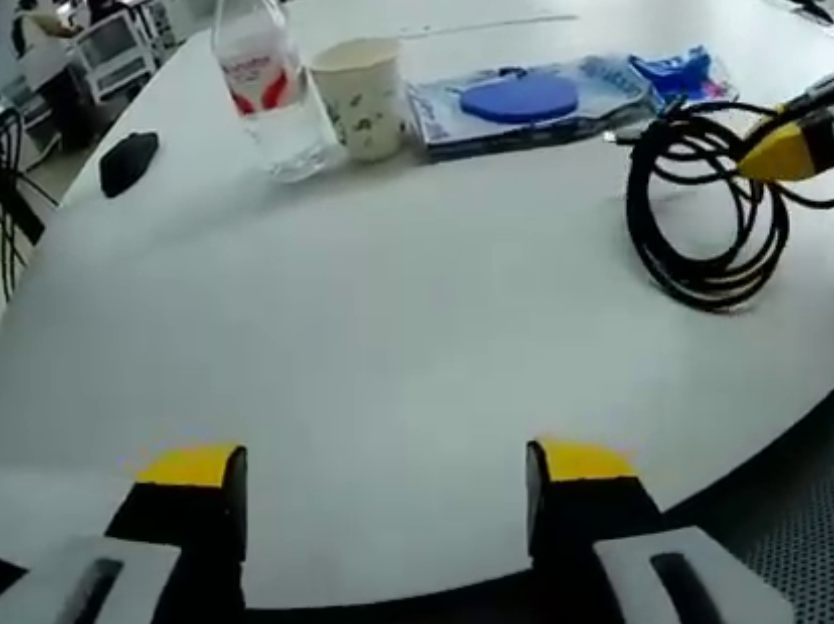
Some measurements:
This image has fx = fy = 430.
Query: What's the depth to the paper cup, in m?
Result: 0.270 m
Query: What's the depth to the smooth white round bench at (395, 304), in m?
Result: 0.220 m
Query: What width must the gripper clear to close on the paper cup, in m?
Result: 0.053 m
